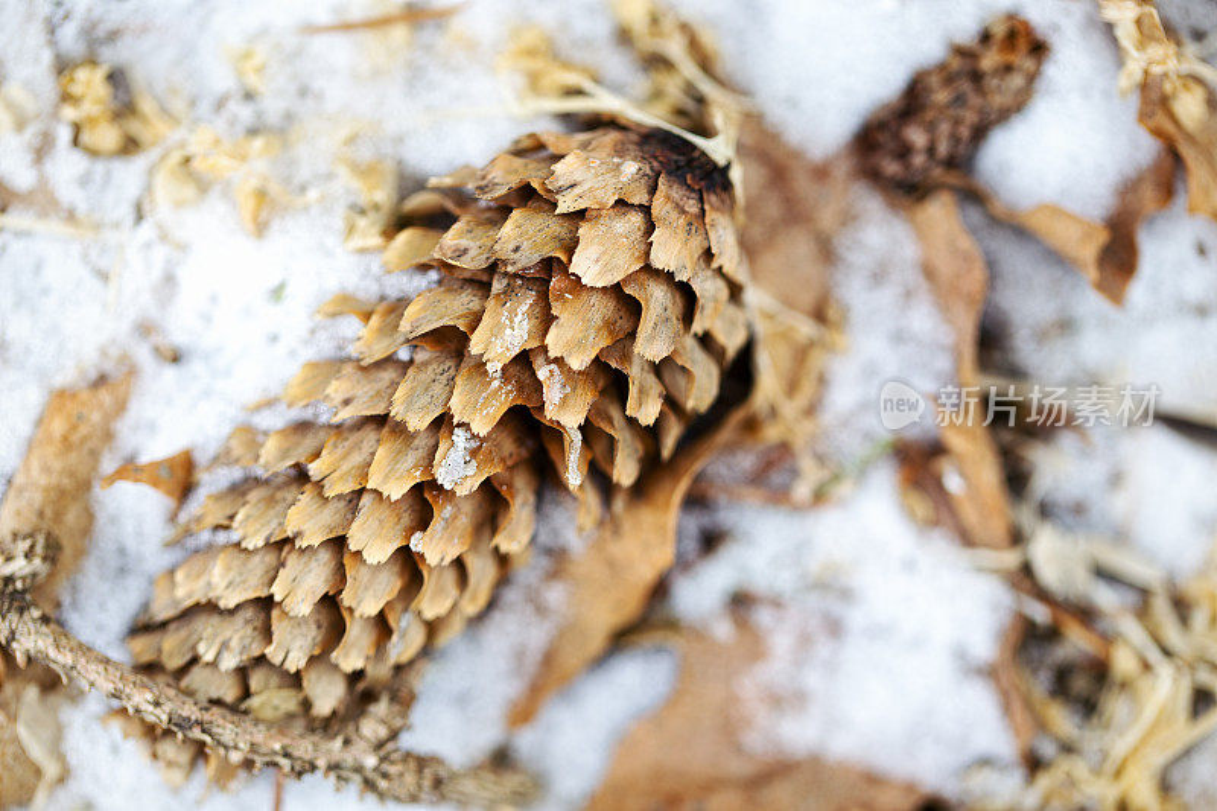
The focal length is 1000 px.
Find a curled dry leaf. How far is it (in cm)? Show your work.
Location: (962, 317)
Edges: (940, 189), (986, 545)
Span in pixels = √((986 - 940)² + (545 - 189)²) = 359 px
Real span ≈ 5.2 cm
Distance = focal length · real span / span in pixels = 1000 · 5.2 / 359 = 14.5 cm
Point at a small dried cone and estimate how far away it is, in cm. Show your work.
Location: (460, 417)
Edges: (168, 746), (711, 162)
Span in pixels = √((711 - 168)² + (746 - 162)²) = 797 px
Real span ≈ 8.8 cm
Distance = focal length · real span / span in pixels = 1000 · 8.8 / 797 = 11.0 cm
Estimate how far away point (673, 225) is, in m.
0.108
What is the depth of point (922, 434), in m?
0.148
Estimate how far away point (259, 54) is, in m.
0.128
